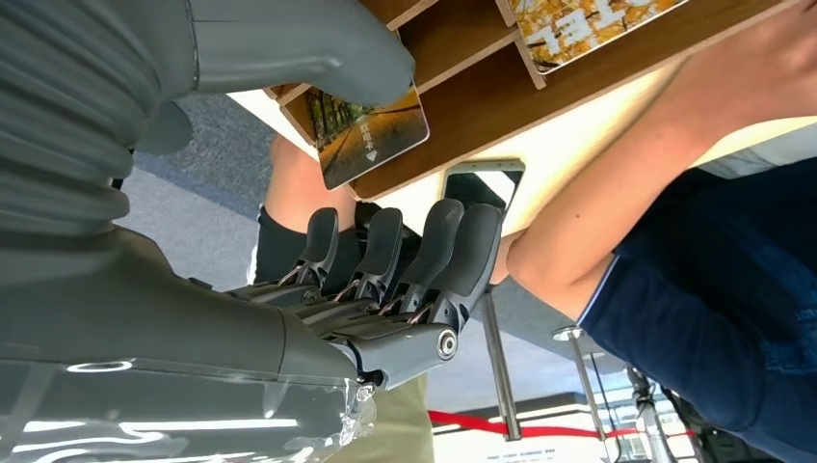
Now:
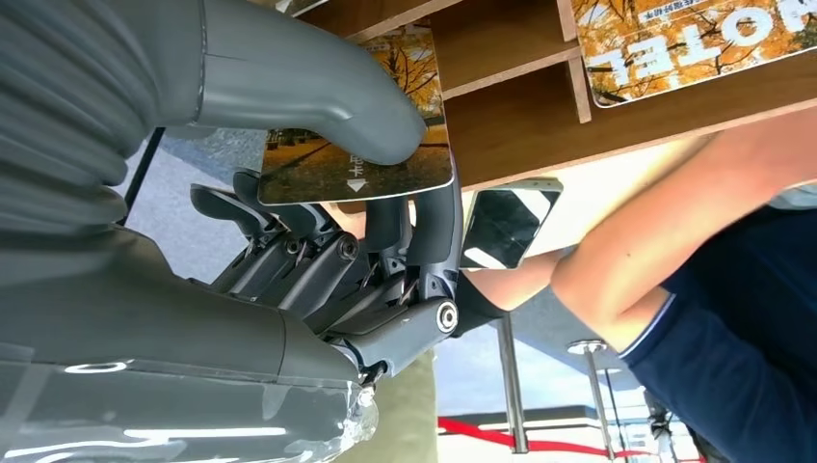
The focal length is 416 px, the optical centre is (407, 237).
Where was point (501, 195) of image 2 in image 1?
[468, 178]
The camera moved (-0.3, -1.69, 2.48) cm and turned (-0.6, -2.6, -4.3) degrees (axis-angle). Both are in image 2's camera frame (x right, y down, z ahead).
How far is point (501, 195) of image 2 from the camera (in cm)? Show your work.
In image 1: (468, 178)
Lens distortion: small
Without the rotation = (468, 178) rotated by (0.6, 2.6, 4.3) degrees = (492, 179)
Disparity in y = 179 - 195 = -16 px
Pixels from centre = 179 - 237 = -58 px
Depth = (focal length · move down - pixels from centre · move ahead) / disparity = (416 · (-1.69) - (-58) · 2.48) / (-16) = (-703.04 - (-143.84)) / (-16) = -559.2 / (-16) = 35.0 cm
